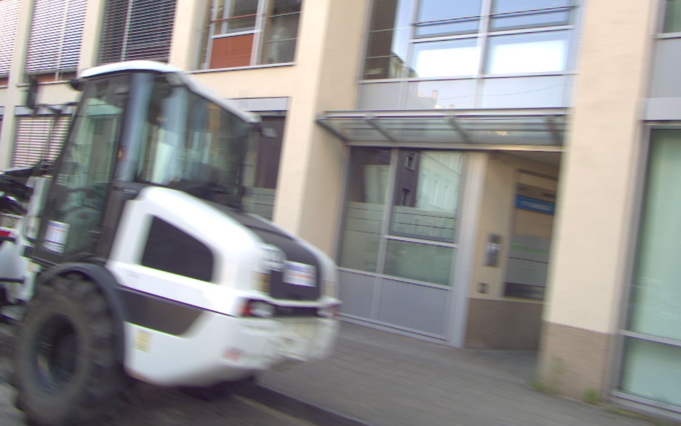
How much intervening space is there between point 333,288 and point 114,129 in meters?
1.99

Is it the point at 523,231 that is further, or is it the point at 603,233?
the point at 523,231

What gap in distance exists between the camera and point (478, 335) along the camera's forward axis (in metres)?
7.56

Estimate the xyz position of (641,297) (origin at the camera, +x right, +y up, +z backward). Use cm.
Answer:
(358, -97, -596)

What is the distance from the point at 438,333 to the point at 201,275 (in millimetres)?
5341

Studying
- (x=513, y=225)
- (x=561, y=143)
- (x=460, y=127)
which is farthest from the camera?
(x=513, y=225)

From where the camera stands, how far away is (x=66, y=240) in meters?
3.64

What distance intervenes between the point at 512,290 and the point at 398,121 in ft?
10.3

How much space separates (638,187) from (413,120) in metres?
3.06

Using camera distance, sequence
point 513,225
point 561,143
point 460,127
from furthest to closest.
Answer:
point 513,225
point 460,127
point 561,143

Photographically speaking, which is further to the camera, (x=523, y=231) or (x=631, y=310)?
(x=523, y=231)

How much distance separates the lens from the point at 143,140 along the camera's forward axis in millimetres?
3461

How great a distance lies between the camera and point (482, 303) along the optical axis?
7590 mm

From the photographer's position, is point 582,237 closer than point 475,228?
Yes

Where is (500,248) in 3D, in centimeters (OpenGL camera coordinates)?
(245, -53, -769)

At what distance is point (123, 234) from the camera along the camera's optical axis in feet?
10.9

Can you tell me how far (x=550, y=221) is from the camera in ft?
26.8

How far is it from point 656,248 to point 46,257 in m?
6.15

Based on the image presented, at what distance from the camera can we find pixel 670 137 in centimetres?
578

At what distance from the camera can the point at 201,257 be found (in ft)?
10.5

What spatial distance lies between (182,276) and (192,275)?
0.07 meters

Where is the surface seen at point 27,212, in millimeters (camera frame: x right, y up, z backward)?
(-2847, 6, -4471)

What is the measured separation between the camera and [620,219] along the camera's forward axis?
5.57 meters
